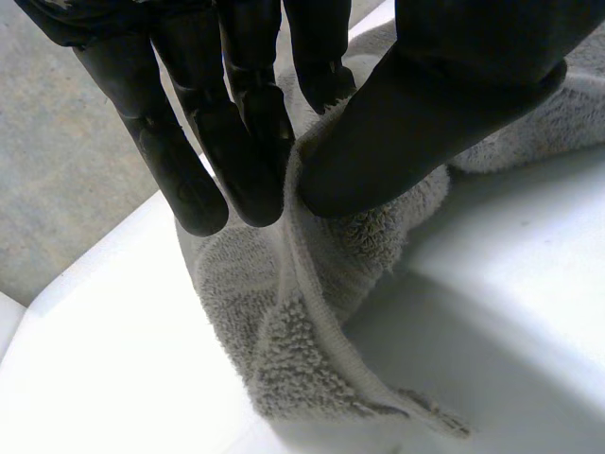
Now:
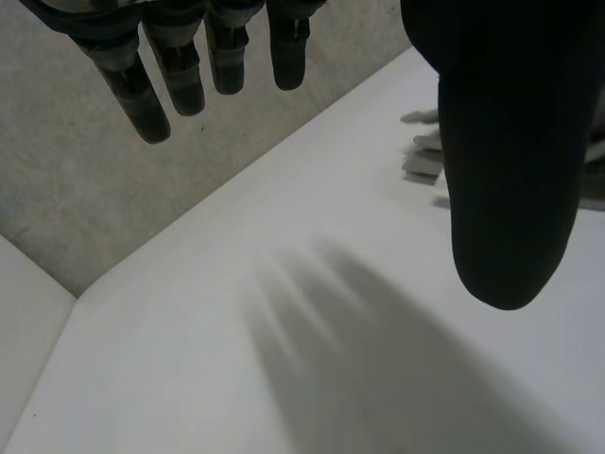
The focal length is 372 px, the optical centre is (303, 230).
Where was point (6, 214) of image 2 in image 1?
out of view
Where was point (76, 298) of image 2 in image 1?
[25, 307]
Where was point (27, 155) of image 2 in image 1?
out of view
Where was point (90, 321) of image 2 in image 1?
[39, 330]
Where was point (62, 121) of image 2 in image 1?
out of view
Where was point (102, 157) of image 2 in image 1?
[39, 149]
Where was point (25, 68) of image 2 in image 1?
out of view
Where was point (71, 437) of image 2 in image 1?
out of view
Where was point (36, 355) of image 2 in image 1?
out of view
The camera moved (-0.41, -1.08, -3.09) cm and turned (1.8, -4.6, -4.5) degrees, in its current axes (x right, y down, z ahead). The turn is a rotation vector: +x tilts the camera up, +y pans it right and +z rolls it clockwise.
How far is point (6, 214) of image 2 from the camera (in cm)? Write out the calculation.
Same point in image 1: out of view, so can't triangulate
Depth ≈ 58.3 cm
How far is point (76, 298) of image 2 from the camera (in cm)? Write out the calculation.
Same point in image 1: (25, 307)
Lens distortion: small
Corrected for the turn = (25, 307) rotated by (-1.8, 4.6, 4.5) degrees = (62, 295)
Shift in x = 62 − 76 = -14 px
Pixels from centre = 62 − 303 = -241 px
Depth = (focal length × move right − pixels from centre × move ahead) ÷ shift = (372 × (-0.41) − (-241) × (-3.09)) ÷ (-14) = (-152.52 − 744.69) ÷ (-14) = -897.21 ÷ (-14) = 64.1 cm
